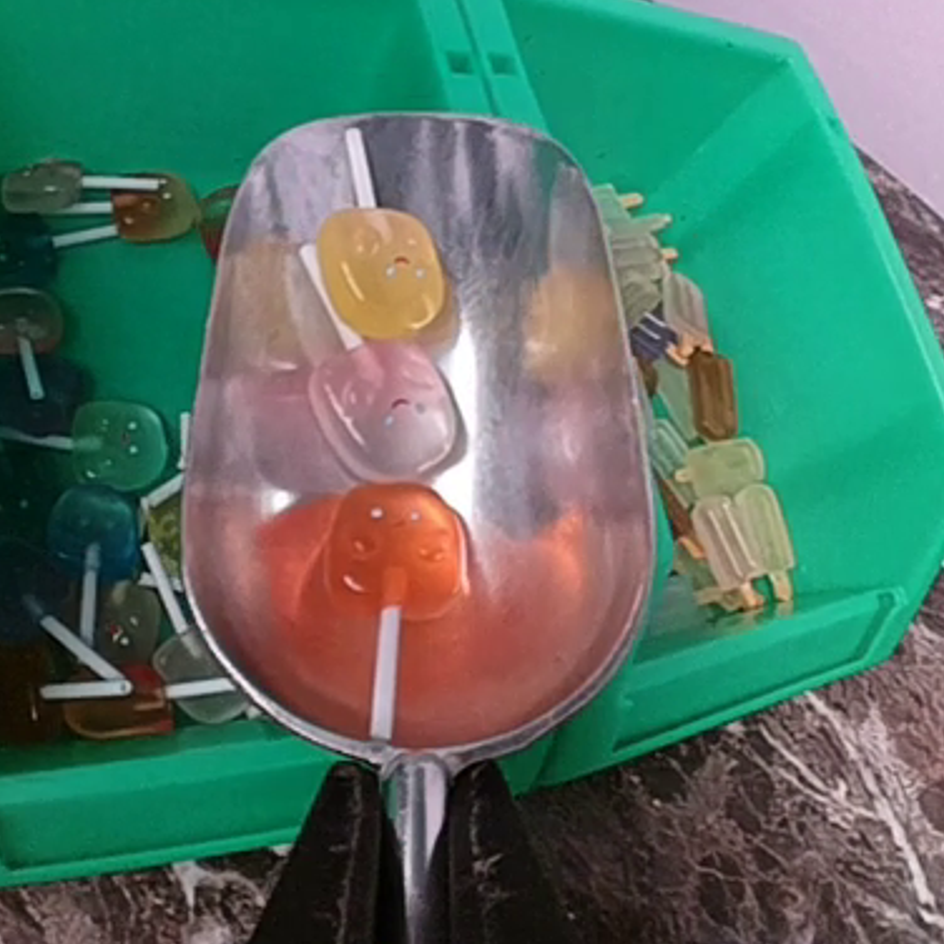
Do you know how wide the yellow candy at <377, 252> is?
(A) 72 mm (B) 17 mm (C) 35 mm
(B)
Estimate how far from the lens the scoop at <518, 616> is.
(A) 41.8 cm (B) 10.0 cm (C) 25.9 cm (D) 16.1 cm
(B)
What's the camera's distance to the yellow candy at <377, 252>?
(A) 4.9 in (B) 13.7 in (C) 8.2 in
(A)
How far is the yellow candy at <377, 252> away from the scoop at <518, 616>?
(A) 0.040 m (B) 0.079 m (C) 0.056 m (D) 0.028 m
(C)
